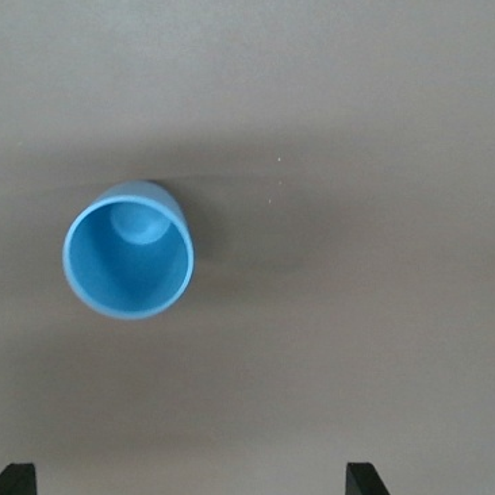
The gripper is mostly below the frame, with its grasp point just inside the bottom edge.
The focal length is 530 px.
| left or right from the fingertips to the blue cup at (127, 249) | Left |
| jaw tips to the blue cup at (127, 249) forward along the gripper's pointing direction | 25.6 centimeters |
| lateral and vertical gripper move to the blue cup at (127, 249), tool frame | 6.8 centimeters left; 6.1 centimeters up |
